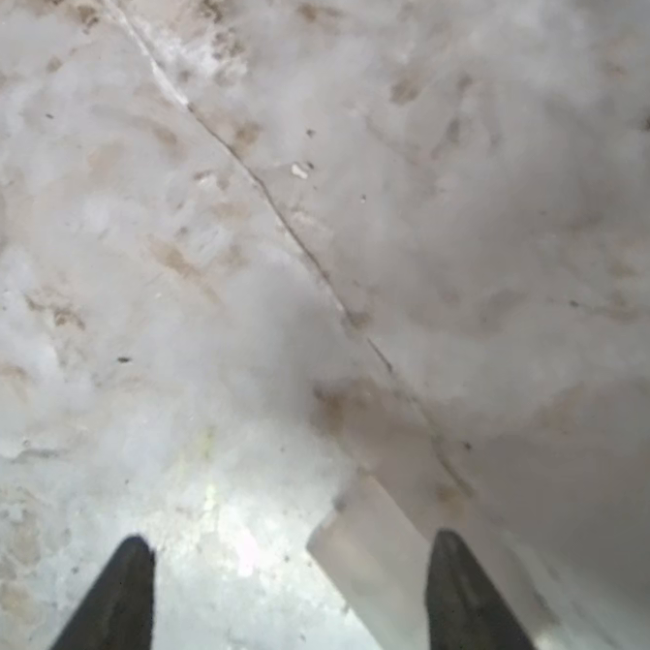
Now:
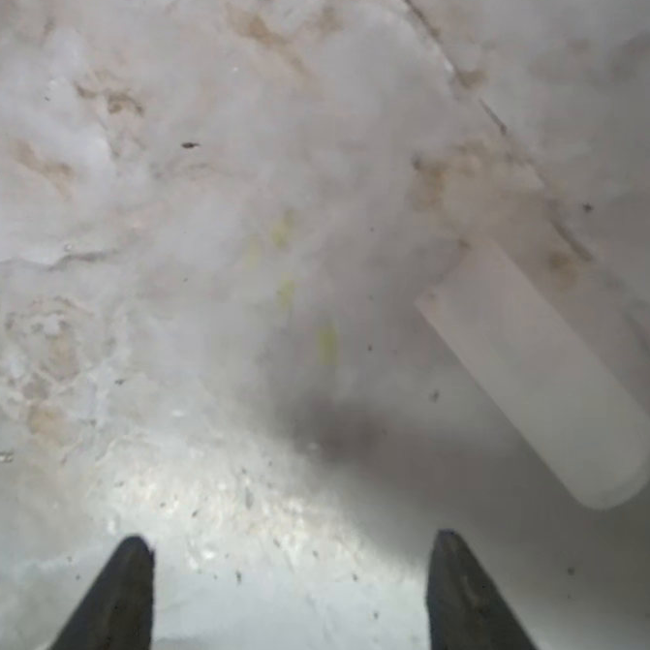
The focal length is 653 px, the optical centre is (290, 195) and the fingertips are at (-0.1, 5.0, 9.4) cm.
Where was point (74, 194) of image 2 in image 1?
[29, 395]
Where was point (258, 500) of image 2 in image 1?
out of view
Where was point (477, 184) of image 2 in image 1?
[370, 416]
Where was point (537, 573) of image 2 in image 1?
out of view
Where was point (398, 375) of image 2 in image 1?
[312, 587]
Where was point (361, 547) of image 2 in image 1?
out of view
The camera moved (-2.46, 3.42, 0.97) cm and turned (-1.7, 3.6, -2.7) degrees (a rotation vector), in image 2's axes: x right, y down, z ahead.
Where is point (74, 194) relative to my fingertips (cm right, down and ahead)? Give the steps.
Same point in image 1: (29, 395)
Lens distortion: small, but non-square pixels can throw off triangulation
Estimated depth: about 13.1 cm
Right of the camera = (x - centre x) * depth / focal length = (74 - 290) * 13.1 / 653 = -4.3 cm
Down from the camera = (y - centre y) * depth / focal length = (194 - 195) * 13.1 / 653 = 0.0 cm
Offset = (right, down, depth) - fingertips = (-4.3, 0.0, 13.1) - (-0.1, 5.0, 9.4) = (-4.2, -5.0, 3.7) cm
Between the fingers? no
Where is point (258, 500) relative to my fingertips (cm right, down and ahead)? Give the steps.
Same point in image 1: out of view, so can't triangulate
Estimated depth: about 12.0 cm
Right of the camera: about -0.6 cm
Down from the camera: about 5.2 cm
Offset = (right, down, depth) - fingertips = (-0.6, 5.2, 12.0) - (-0.1, 5.0, 9.4) = (-0.5, 0.2, 2.6) cm
Between the fingers? no
